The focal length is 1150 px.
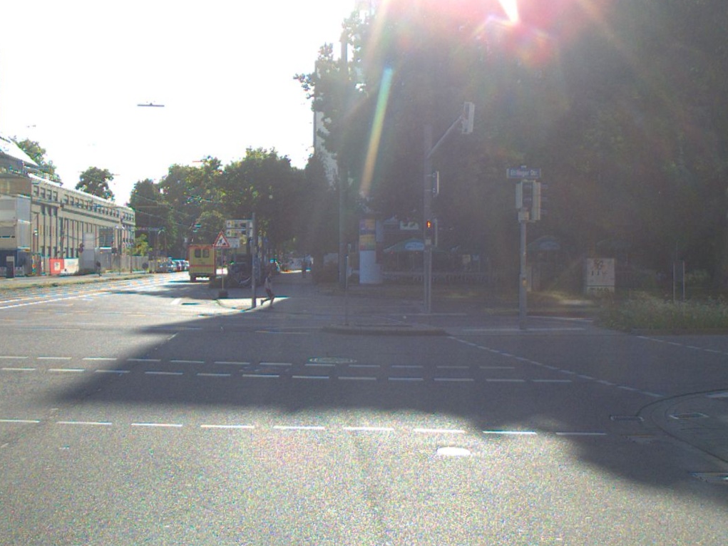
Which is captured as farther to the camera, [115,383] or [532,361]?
[532,361]

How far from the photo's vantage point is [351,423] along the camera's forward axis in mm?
11710

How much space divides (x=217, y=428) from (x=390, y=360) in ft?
25.5

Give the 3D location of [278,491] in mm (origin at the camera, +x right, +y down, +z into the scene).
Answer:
(-598, 1455, 8050)

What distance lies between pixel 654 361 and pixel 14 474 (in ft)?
42.6

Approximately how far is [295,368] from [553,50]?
1123 inches

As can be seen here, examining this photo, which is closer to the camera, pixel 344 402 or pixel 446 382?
pixel 344 402

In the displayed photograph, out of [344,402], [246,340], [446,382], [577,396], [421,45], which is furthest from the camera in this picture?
[421,45]

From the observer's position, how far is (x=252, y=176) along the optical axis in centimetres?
7672

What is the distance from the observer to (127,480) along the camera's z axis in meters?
8.40

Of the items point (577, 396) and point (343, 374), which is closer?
point (577, 396)

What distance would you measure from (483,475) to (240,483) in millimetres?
1927

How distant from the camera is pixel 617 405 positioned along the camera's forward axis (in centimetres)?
1363

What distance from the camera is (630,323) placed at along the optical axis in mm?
24845

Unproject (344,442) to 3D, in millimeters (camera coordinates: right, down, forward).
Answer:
(-180, 1455, 10386)

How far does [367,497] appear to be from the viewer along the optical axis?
8030 millimetres

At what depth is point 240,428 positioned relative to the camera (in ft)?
36.8

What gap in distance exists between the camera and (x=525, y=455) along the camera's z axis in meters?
10.0

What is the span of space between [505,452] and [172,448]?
2.92 m

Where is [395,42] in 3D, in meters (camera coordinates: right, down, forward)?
(1.33, -9.28, 48.58)

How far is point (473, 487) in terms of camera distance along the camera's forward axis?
8.49 meters

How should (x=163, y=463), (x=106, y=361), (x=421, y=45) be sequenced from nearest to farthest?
(x=163, y=463), (x=106, y=361), (x=421, y=45)

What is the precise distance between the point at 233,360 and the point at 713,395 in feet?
24.8
